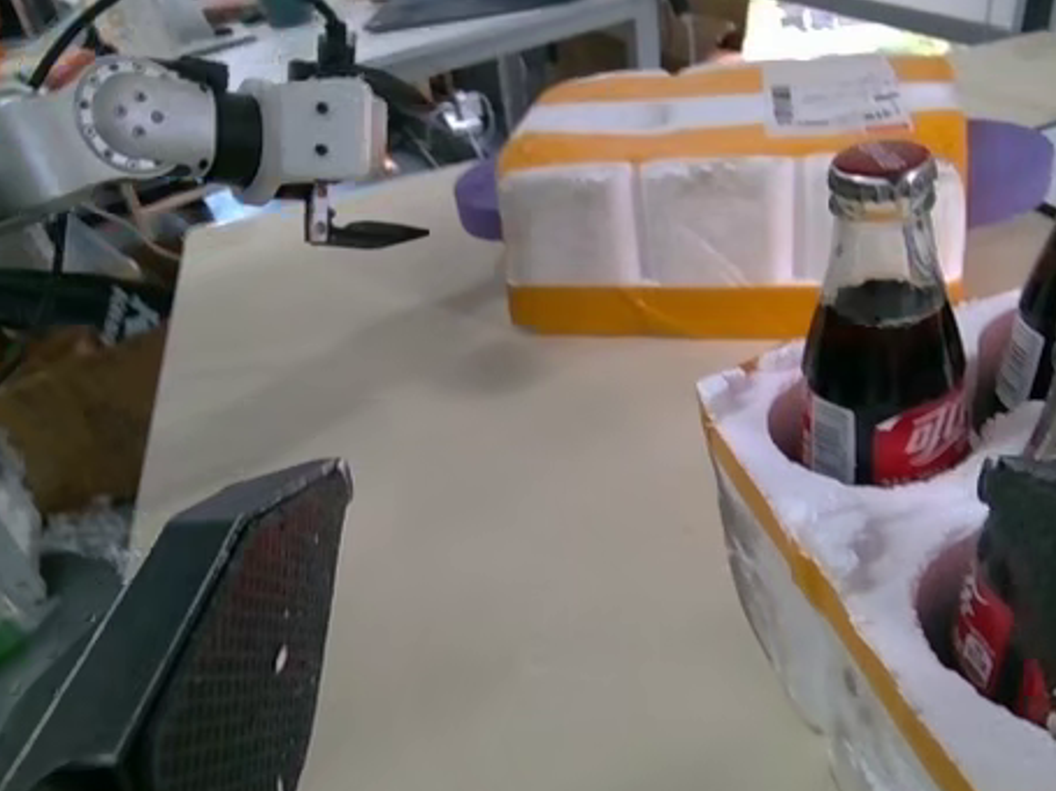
(1) How long is the bottle at 883,349, measured along its longest visible side in centimetres? Reply in plain English.
Solution: close to 9.1 centimeters
(2) Determine whether the bottle at 883,349 is narrower than 2 centimeters. (Y/N)
Solution: N
(3) What depth does the camera see the bottle at 883,349 at in centimetres? Reply in plain English.
Solution: I'd say 23.8 centimeters.
